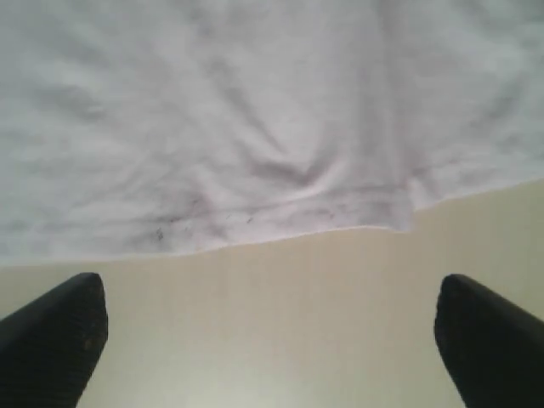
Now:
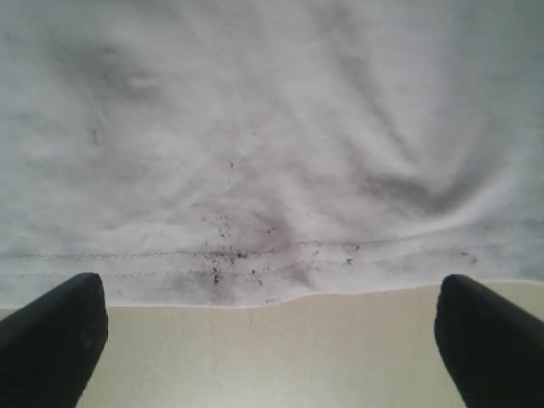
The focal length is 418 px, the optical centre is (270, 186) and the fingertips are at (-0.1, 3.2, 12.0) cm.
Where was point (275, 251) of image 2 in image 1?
[199, 216]
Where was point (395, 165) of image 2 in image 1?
[272, 156]
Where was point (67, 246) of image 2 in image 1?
[50, 219]
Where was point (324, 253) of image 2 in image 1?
[233, 216]
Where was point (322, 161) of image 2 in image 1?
[223, 155]
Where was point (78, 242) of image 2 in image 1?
[58, 216]
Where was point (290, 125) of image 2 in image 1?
[199, 133]
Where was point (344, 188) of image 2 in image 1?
[241, 172]
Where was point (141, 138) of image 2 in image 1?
[96, 145]
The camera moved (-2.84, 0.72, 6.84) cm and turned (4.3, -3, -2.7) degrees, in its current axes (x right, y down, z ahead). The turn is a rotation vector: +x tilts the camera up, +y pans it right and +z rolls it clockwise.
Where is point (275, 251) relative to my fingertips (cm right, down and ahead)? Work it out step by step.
Same point in image 1: (199, 216)
Lens distortion: small
With the camera's turn undone = (199, 216) rotated by (-4.3, 3, 2.7) degrees = (219, 245)
Shift in x = 219 - 275 = -56 px
Pixels from centre = 219 - 270 = -51 px
Depth = (focal length * move right - pixels from centre * move ahead) / shift = (418 * (-2.84) - (-51) * 6.84) / (-56) = (-1187.12 - (-348.84)) / (-56) = -838.28 / (-56) = 15.0 cm
Right of the camera = (x - centre x) * depth / focal length = (275 - 270) * 15.0 / 418 = 0.2 cm
Down from the camera = (y - centre y) * depth / focal length = (251 - 186) * 15.0 / 418 = 2.3 cm
From the fingertips = (right, down, depth) - fingertips = (0.2, 2.3, 15.0) - (-0.1, 3.2, 12.0) = (0.3, -0.9, 3.0) cm
Would the fingertips close on that exact spot? no
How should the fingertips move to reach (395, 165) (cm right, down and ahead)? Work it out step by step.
Same point in image 1: (272, 156)
Lens distortion: small
With the camera's turn undone = (272, 156) rotated by (-4.3, 3, 2.7) degrees = (295, 188)
Shift in x = 295 - 395 = -100 px
Pixels from centre = 295 - 270 = 25 px
Depth = (focal length * move right - pixels from centre * move ahead) / shift = (418 * (-2.84) - 25 * 6.84) / (-100) = (-1187.12 - 171) / (-100) = -1358.12 / (-100) = 13.6 cm
Right of the camera = (x - centre x) * depth / focal length = (395 - 270) * 13.6 / 418 = 4.1 cm
Down from the camera = (y - centre y) * depth / focal length = (165 - 186) * 13.6 / 418 = -0.7 cm
From the fingertips = (right, down, depth) - fingertips = (4.1, -0.7, 13.6) - (-0.1, 3.2, 12.0) = (4.2, -3.9, 1.6) cm
Would the fingertips close on that exact spot? no
